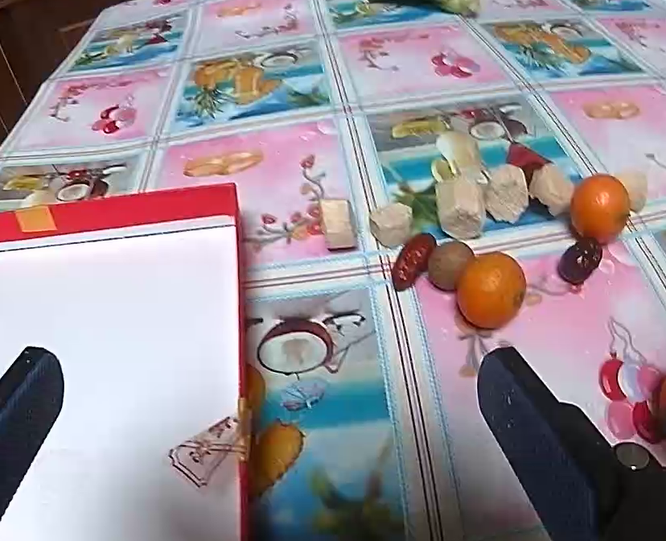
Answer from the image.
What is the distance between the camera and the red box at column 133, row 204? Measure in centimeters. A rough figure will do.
Roughly 25 centimeters from the viewpoint.
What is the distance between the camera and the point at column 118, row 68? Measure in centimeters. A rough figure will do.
Roughly 44 centimeters from the viewpoint.
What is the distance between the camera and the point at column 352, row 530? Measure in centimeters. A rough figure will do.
Roughly 16 centimeters from the viewpoint.
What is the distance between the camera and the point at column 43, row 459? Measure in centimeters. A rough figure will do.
Roughly 18 centimeters from the viewpoint.
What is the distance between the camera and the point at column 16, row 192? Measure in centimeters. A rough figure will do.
Roughly 31 centimeters from the viewpoint.
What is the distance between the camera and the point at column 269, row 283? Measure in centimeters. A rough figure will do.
Roughly 25 centimeters from the viewpoint.
